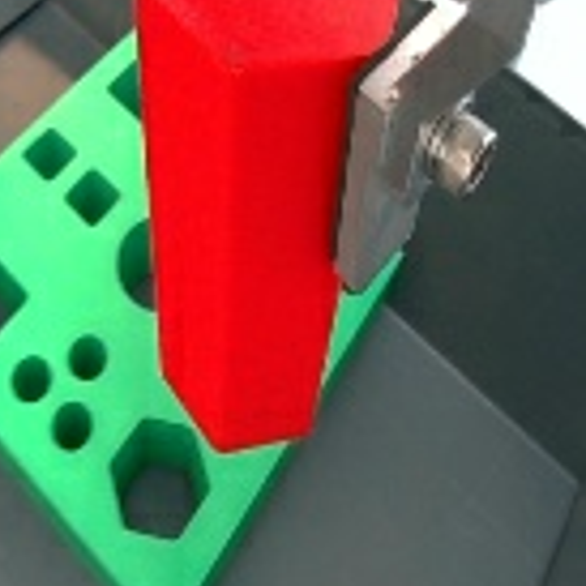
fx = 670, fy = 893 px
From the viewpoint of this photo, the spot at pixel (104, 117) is 44.1 centimetres away.
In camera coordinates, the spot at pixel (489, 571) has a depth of 41.5 centimetres.
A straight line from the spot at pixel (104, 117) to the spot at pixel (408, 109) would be 36.7 centimetres long.
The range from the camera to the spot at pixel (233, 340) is 15.9 centimetres.
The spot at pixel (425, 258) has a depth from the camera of 44.7 centimetres.
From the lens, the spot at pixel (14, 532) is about 37.1 centimetres away.
